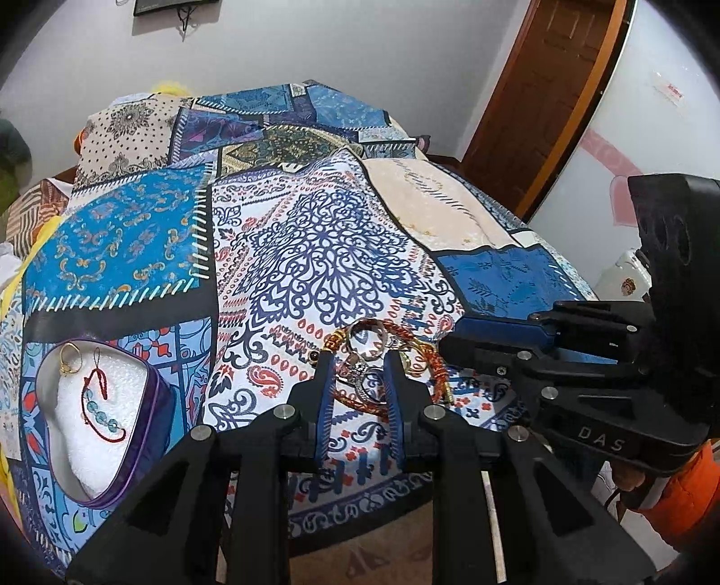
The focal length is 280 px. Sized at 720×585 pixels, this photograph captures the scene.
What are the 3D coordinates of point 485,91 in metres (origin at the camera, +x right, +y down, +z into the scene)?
(0.962, -1.534, 1.561)

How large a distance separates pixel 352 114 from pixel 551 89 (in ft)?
5.05

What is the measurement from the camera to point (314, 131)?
1.458ft

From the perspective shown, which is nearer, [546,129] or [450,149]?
[546,129]

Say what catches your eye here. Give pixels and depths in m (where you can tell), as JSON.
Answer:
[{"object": "gold ring", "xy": [69, 358]}, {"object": "purple-rimmed heart-shaped box", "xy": [96, 419]}, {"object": "brown door", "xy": [554, 90], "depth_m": 1.056}]

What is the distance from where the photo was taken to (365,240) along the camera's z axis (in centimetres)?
19.3

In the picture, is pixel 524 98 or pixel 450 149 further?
pixel 450 149

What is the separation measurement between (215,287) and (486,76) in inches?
90.63

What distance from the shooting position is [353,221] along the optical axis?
200 mm

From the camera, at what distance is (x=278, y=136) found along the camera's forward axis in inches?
15.55

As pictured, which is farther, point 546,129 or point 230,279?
point 546,129

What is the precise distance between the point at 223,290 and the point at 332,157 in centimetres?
18.3

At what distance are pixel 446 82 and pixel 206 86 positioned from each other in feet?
4.89

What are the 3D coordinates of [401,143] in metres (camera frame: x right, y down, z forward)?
(0.090, -0.323, 0.545)

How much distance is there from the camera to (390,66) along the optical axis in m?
1.22

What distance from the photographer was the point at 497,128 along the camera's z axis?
1601 mm

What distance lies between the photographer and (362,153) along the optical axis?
1.373ft

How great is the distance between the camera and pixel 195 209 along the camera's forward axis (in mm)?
222
